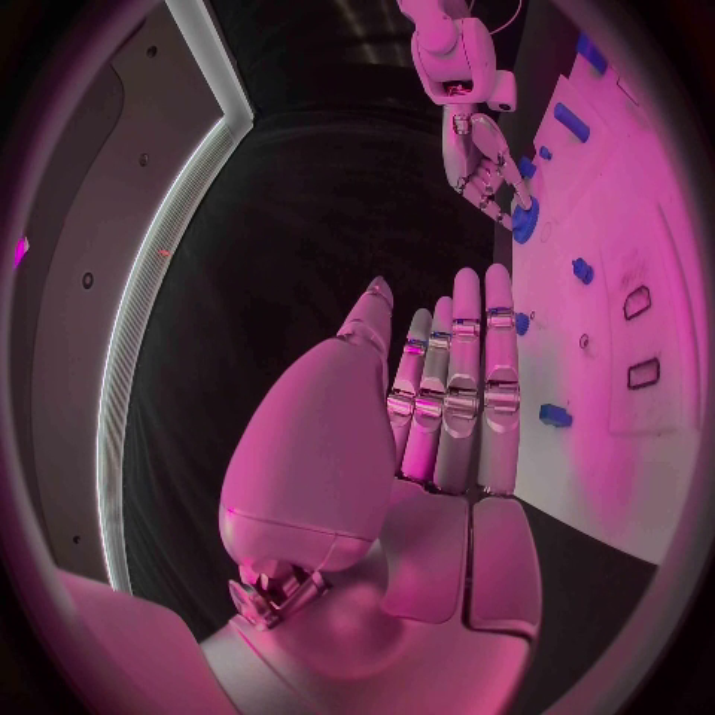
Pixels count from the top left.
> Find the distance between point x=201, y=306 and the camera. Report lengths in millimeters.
739 millimeters, roughly.
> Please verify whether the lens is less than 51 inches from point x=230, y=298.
yep
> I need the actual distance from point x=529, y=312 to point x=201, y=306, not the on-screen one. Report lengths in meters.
roughly 1.079 meters
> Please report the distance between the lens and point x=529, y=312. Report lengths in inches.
Point x=529, y=312 sits about 8.1 inches away.
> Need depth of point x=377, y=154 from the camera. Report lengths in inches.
I'd estimate 30.8 inches.
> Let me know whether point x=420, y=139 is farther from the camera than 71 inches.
nope
